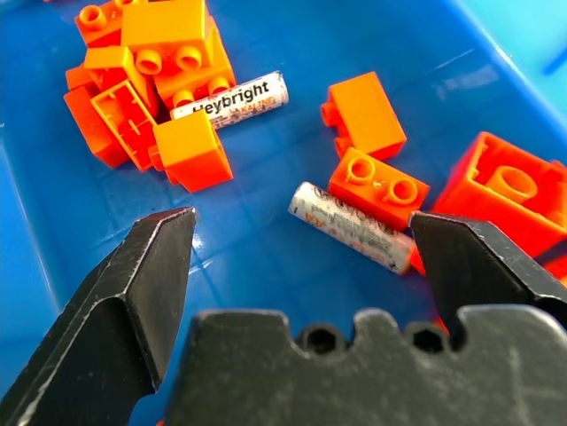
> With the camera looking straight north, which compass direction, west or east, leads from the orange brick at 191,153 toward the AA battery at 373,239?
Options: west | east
east
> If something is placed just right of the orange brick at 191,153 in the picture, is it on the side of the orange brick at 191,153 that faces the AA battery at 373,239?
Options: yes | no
yes
